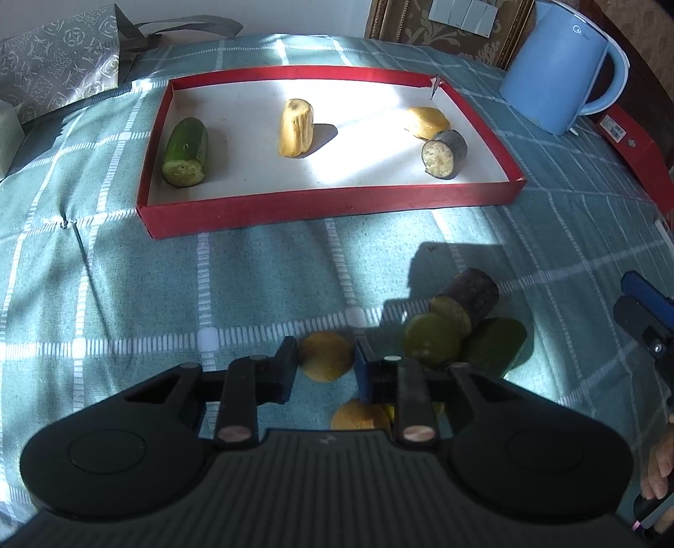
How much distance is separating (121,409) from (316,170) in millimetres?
219

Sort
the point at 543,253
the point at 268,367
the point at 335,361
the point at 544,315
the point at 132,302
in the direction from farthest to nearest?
the point at 543,253
the point at 544,315
the point at 132,302
the point at 335,361
the point at 268,367

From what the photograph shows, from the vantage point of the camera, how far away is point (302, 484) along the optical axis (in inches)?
1.85

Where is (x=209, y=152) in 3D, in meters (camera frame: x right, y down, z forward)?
(-0.098, -0.096, 0.237)

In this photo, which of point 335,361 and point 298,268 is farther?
point 298,268

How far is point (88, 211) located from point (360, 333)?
0.748 feet

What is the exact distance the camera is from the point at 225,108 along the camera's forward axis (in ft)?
0.885

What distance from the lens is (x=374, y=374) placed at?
0.103 m

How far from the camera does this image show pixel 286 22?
1.664 ft

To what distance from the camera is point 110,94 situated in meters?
0.280

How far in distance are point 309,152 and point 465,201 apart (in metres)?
0.138

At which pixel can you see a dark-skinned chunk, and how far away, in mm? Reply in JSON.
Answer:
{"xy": [443, 154], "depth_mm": 244}

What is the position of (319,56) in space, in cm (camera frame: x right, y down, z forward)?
(-1.0, -30.4, 37.9)

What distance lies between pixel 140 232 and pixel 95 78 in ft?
0.861

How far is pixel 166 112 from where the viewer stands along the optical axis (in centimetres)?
23.6

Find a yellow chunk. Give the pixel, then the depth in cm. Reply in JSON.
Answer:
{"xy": [296, 127], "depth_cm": 22.3}

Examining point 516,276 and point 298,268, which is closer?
point 298,268

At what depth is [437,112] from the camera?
0.928 ft

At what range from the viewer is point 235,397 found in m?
0.076

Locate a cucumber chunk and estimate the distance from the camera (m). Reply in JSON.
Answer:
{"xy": [185, 152], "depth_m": 0.193}

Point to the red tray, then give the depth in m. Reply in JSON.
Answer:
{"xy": [320, 208], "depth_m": 0.208}

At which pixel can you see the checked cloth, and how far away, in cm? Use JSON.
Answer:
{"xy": [126, 295], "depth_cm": 17.0}
